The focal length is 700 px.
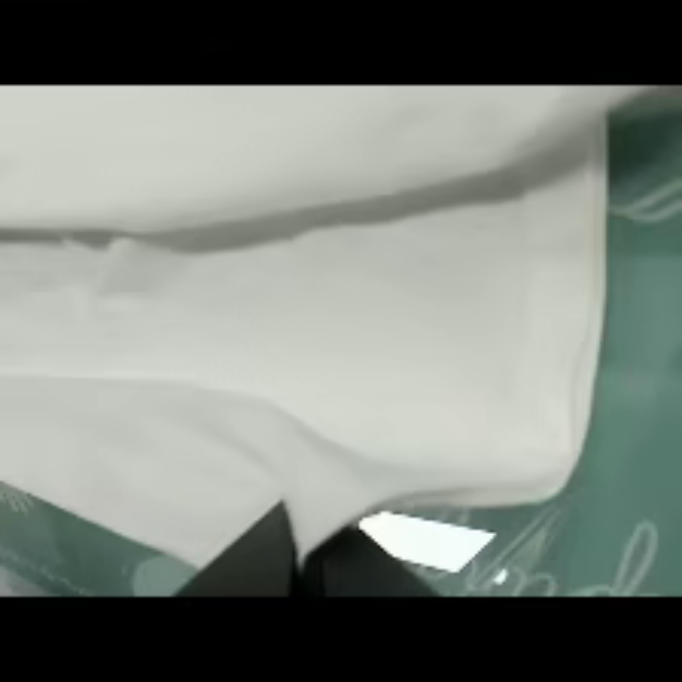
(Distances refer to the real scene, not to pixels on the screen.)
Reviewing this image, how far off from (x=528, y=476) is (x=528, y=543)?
29 millimetres

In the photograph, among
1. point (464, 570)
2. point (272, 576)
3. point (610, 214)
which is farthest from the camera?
point (464, 570)

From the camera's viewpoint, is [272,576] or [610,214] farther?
[610,214]

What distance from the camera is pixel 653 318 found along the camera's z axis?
0.628 feet

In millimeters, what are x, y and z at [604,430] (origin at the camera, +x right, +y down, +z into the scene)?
(94, 16, 213)

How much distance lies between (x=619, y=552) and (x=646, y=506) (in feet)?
0.068

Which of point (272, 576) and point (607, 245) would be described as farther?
point (607, 245)

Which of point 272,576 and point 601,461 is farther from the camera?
point 601,461

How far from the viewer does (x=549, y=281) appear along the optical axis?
0.211 m

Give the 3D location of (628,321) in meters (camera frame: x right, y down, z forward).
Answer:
(0.094, -0.016, 0.197)

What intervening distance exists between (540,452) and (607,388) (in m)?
0.033

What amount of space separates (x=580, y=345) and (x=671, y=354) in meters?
0.025

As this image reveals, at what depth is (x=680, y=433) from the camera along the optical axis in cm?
19.8

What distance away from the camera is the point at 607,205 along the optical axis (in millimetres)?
190

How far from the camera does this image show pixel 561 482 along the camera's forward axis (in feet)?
0.753

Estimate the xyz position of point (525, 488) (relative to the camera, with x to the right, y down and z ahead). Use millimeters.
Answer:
(78, 38, 238)

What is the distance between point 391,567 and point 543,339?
0.107 m

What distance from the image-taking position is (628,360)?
201 mm

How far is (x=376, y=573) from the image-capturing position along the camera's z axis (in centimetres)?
14.1

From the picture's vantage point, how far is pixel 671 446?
0.201 meters

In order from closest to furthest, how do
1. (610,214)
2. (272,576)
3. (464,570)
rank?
(272,576) < (610,214) < (464,570)

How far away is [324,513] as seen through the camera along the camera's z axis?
181 millimetres
